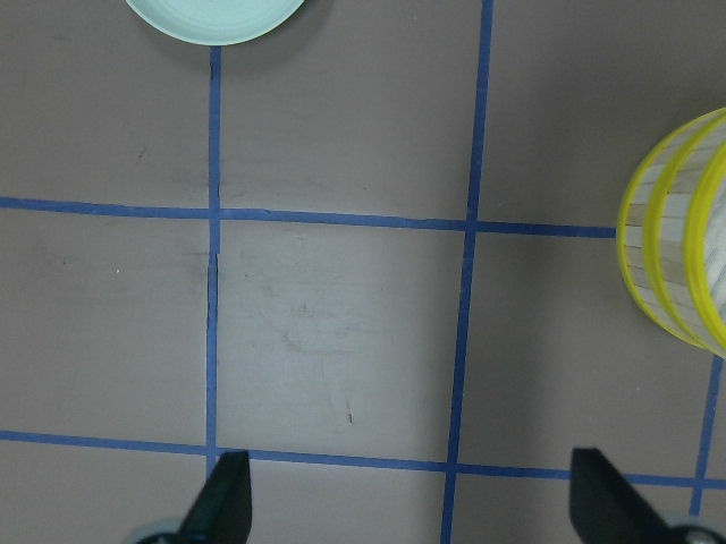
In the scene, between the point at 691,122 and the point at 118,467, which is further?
the point at 118,467

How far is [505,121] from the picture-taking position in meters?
0.47

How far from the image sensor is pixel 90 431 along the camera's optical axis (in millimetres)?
529

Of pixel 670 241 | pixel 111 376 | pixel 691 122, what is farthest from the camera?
pixel 111 376

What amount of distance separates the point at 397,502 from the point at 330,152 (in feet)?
1.15

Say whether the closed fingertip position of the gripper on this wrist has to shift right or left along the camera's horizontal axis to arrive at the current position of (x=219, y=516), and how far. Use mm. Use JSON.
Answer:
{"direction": "left", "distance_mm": 45}

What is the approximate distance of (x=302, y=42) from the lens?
47.0cm

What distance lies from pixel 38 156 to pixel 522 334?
48.8 cm

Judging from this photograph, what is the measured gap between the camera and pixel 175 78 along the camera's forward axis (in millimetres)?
480

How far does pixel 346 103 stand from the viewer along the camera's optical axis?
0.48 meters

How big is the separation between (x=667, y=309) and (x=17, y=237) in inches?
23.19

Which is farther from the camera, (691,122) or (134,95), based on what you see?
(134,95)

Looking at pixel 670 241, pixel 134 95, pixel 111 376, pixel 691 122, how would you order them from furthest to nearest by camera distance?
pixel 111 376
pixel 134 95
pixel 691 122
pixel 670 241

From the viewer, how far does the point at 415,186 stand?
483 mm

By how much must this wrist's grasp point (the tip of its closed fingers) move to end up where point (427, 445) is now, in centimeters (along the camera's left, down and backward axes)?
(-4.6, 11.4, -35.5)

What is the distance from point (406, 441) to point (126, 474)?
0.29 meters

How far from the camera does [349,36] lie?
0.47 m

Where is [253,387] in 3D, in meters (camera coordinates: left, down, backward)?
(0.112, 0.114, -0.516)

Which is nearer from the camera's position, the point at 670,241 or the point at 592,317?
the point at 670,241

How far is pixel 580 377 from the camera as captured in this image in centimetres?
50.0

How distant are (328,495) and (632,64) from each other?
1.628 feet

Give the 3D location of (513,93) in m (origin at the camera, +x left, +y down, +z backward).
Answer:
(-0.130, -0.159, -0.469)

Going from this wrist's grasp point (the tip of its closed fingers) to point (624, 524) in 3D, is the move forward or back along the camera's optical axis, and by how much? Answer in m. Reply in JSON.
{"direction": "back", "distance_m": 0.045}

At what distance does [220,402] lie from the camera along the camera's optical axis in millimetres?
519

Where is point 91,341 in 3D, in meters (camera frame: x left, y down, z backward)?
(0.273, 0.070, -0.517)

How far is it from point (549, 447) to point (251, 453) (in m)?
0.29

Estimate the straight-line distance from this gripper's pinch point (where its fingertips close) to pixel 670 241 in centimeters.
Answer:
32.3
